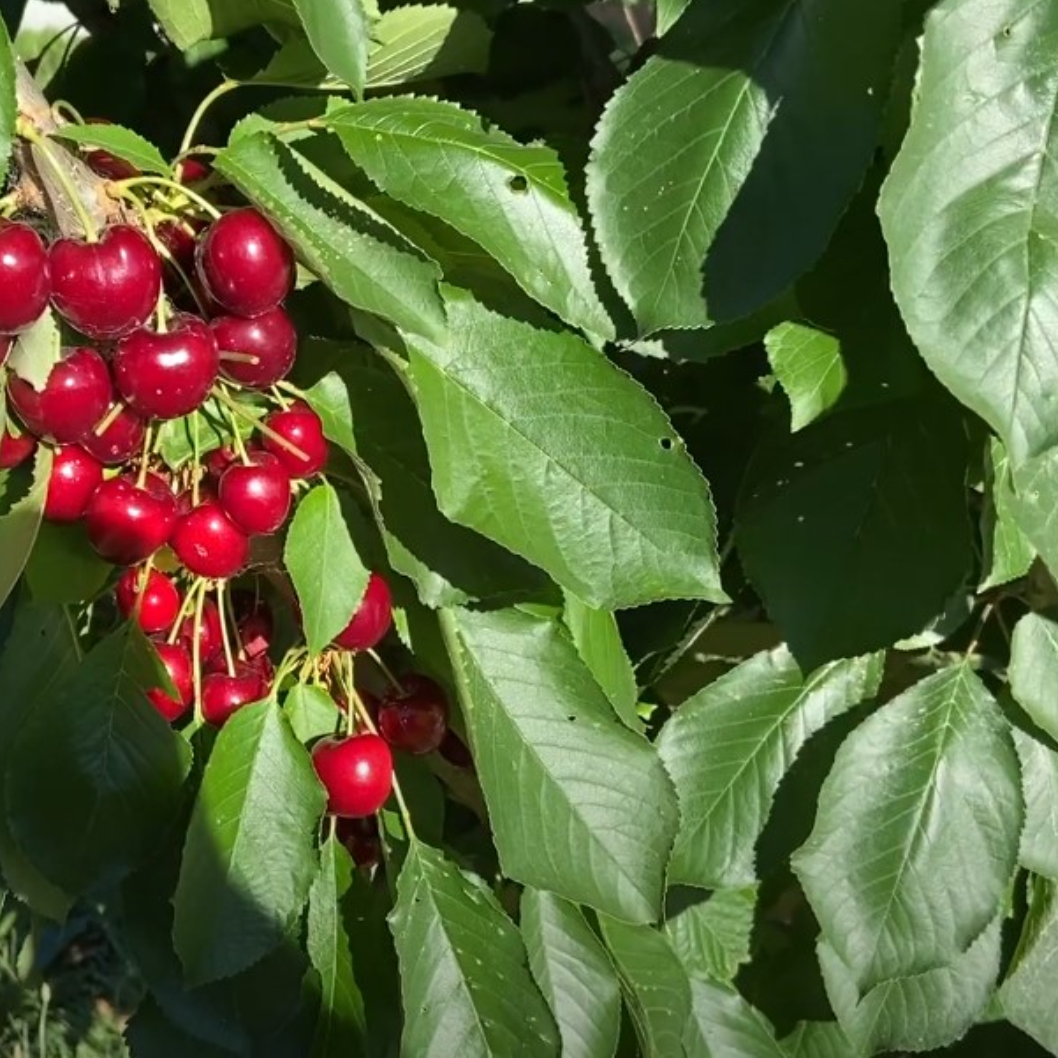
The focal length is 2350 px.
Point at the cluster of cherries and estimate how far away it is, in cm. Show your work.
Pixel: (199, 495)
Opposite edges: (16, 222), (375, 854)
Apparent span = √((375 − 16)² + (854 − 222)²) = 727 px
Physical span ≈ 18.2 cm
Distance from the camera = focal length × physical span / apparent span = 2350 × 18.2 / 727 = 58.8 cm
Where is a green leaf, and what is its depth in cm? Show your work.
Pixel: (562, 460)
Opposite edges: (405, 338), (715, 599)
Apparent span = √((715 − 405)² + (599 − 338)²) = 405 px
Physical span ≈ 9.8 cm
Distance from the camera = focal length × physical span / apparent span = 2350 × 9.8 / 405 = 56.9 cm
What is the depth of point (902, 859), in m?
0.620
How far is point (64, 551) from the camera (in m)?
0.630
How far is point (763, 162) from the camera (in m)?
0.542
